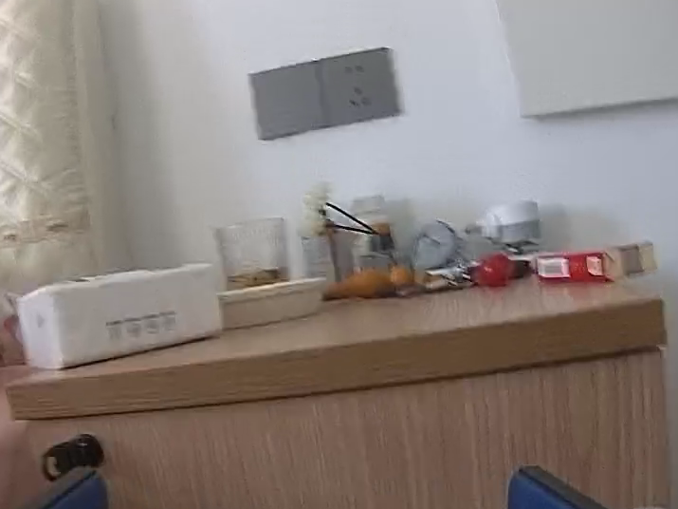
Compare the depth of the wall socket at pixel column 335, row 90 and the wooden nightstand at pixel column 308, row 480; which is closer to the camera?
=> The wooden nightstand
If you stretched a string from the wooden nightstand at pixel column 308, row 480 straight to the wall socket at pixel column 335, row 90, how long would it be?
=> 55.6 centimeters
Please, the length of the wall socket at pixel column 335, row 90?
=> 17.3 centimeters
